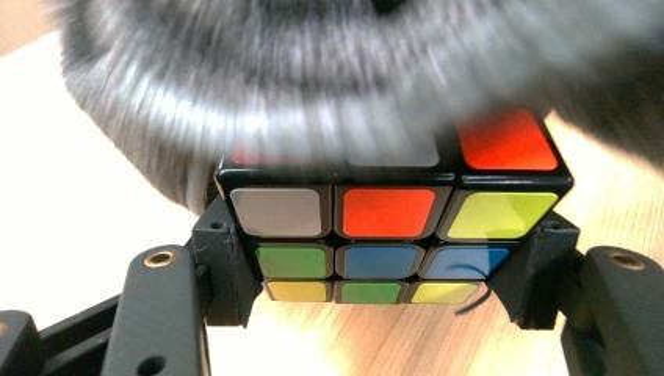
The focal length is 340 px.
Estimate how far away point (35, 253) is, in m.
0.214
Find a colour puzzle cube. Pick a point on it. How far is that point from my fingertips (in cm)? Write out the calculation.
Where the fingertips would meet: at (360, 210), depth ≈ 11.4 cm
Colour puzzle cube: at (433, 242), depth ≈ 8.2 cm
Forward = object depth - fingertip depth = 8.2 - 11.4 = -3.2 cm
Right of the fingertips ≈ 1.5 cm
Down from the fingertips ≈ 0.6 cm
Distance = sqrt(forward^2 + right^2 + down^2) = sqrt((-3.2)^2 + 1.5^2 + 0.6^2) = 3.6 cm
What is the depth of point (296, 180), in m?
0.068
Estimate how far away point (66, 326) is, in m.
0.065
